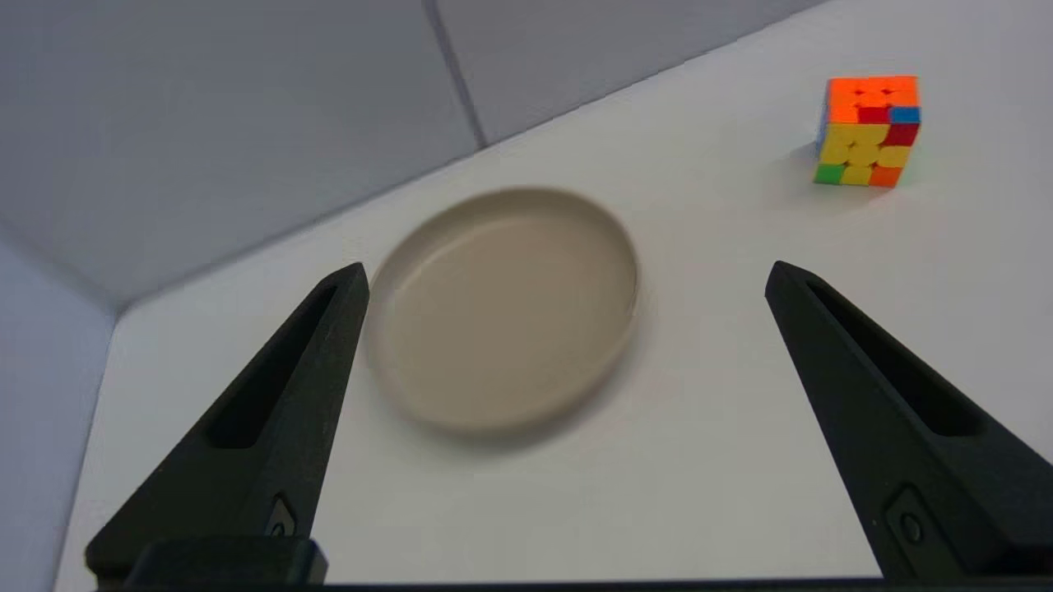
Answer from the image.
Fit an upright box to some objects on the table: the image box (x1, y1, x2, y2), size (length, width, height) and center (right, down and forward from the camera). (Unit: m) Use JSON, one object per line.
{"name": "beige plate", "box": [366, 187, 639, 433], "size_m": [0.200, 0.200, 0.024], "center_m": [-0.021, 0.004, 0.398]}

